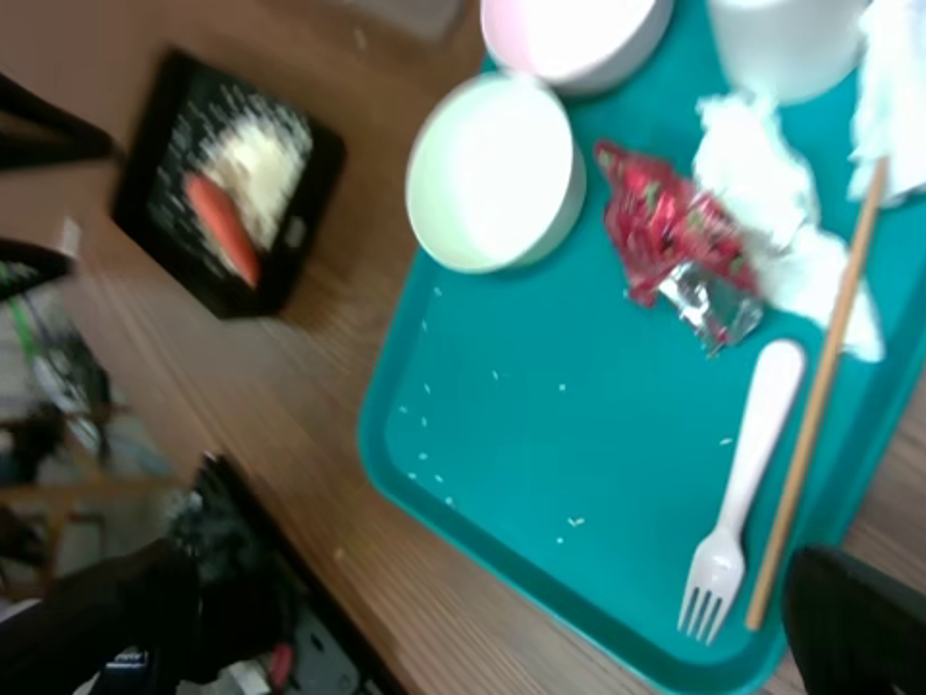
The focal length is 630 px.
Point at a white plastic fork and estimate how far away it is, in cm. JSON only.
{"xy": [716, 572], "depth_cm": 32.4}
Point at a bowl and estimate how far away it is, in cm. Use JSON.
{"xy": [498, 170], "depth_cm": 42.1}
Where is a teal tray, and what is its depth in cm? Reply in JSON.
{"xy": [554, 406], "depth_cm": 38.8}
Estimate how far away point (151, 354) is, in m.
0.654
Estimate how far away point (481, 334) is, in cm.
42.3
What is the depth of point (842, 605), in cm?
8.0
